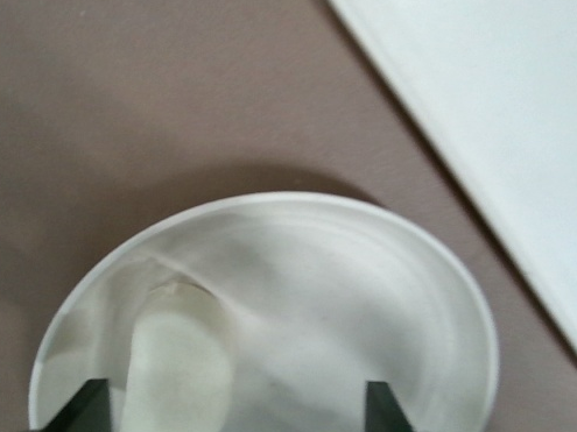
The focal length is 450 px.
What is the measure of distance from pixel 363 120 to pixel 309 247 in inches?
2.18

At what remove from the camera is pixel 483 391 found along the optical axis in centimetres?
21.4

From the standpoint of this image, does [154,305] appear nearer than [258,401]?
Yes

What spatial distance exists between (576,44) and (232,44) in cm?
13.7

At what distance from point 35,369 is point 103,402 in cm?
3.9

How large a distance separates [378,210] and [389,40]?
6.4 centimetres

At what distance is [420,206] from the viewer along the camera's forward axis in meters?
0.200

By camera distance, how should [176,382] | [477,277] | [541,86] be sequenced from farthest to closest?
[477,277]
[541,86]
[176,382]

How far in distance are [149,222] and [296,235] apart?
5.9 cm

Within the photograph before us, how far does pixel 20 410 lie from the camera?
0.191 meters

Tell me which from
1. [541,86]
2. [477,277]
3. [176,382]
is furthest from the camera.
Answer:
[477,277]

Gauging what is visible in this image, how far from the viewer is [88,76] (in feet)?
0.519

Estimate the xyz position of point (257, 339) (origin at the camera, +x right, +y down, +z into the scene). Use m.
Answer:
(-0.014, 0.056, 0.200)

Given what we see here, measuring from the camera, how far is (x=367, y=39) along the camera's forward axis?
0.563 ft

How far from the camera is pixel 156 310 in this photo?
0.169 metres

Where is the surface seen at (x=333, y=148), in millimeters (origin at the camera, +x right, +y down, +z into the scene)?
(18, -27, 184)

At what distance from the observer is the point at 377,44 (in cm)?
17.3

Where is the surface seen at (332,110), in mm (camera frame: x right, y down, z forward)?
(17, -41, 179)

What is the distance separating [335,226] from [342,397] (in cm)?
9.0

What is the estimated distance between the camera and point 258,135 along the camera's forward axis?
176 millimetres

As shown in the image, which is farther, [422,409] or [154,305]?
[422,409]

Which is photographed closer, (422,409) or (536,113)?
(536,113)

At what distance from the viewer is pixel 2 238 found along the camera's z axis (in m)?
0.168
